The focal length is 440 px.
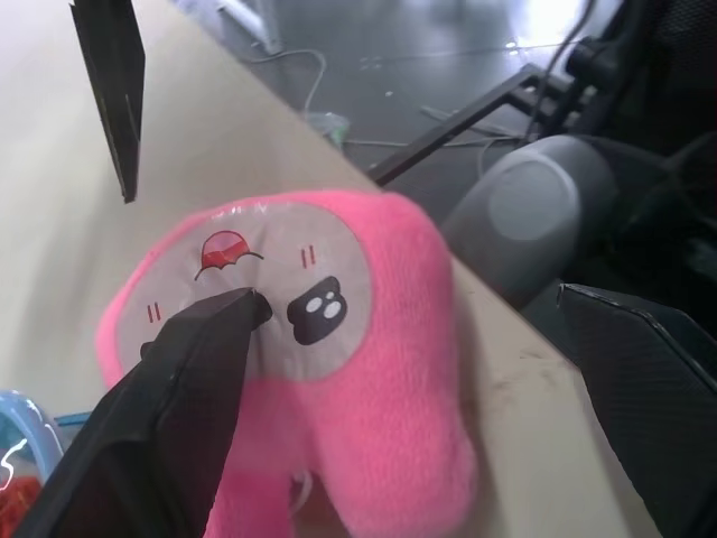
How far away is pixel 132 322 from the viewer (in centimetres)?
12.7

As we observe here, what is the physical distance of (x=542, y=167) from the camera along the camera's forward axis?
0.320 m

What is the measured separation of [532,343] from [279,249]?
0.086 metres

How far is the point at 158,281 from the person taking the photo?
0.126 meters

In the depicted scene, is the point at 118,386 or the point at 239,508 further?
the point at 239,508

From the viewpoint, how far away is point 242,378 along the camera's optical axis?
0.090m

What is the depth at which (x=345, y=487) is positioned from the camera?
0.311 feet

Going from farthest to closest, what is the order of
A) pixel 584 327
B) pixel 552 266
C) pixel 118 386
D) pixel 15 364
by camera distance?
pixel 552 266
pixel 15 364
pixel 584 327
pixel 118 386

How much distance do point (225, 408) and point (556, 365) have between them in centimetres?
10.1

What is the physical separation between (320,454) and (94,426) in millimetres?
52

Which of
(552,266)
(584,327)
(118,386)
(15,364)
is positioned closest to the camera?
(118,386)

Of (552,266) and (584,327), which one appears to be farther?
(552,266)

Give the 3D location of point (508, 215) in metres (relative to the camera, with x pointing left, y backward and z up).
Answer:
(-0.113, -0.333, 0.042)

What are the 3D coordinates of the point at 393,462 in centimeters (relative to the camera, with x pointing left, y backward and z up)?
(-0.8, -9.4, -4.1)

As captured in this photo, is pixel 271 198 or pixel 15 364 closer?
pixel 271 198

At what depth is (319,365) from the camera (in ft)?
0.324

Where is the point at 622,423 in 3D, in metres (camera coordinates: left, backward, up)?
(-0.046, -0.076, -0.027)

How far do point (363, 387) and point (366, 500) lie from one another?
0.024 metres

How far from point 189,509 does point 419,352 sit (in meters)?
0.058

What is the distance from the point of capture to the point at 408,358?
0.103 meters

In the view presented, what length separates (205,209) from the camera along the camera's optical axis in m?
0.195

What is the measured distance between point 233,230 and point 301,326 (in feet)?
0.106

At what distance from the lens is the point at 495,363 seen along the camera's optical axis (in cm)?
13.7
